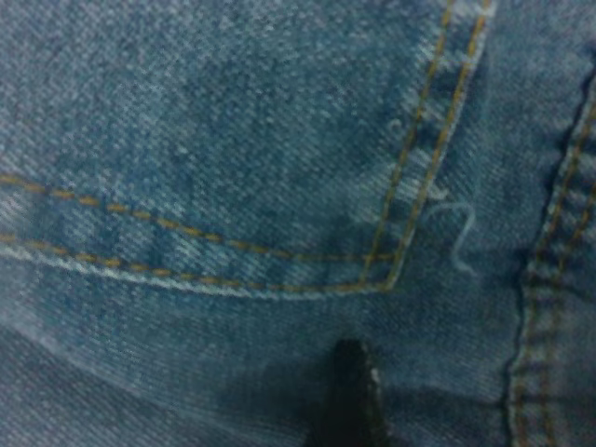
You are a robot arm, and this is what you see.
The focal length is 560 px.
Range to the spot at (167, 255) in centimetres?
10.4 cm
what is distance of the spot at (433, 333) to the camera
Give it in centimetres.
12.1 cm
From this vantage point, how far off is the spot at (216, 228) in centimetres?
10.6 cm
